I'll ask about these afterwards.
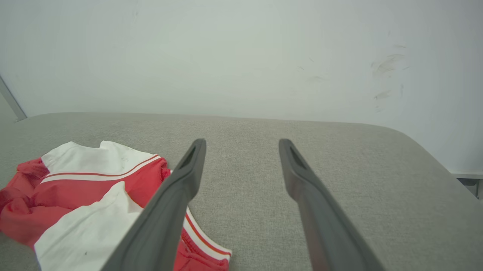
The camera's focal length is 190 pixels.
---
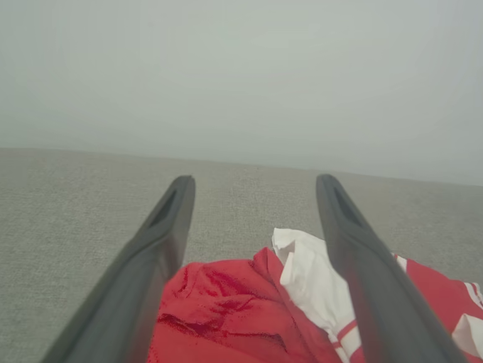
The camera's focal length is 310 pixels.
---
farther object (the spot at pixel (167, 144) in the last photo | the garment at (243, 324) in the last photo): The spot at pixel (167, 144) in the last photo.
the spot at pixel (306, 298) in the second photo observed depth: 0.212 m.
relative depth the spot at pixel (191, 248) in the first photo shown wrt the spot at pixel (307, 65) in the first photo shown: -0.355 m.
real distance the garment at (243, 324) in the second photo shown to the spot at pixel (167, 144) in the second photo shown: 0.452 m.
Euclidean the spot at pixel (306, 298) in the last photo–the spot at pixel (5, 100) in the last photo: 0.624 m.
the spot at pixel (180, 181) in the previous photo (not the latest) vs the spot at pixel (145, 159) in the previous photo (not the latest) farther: The spot at pixel (145, 159) in the previous photo (not the latest).
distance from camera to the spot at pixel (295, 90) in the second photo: 0.571 m.
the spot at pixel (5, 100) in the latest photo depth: 0.563 m.
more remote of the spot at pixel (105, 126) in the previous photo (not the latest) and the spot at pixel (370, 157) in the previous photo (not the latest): The spot at pixel (105, 126) in the previous photo (not the latest).
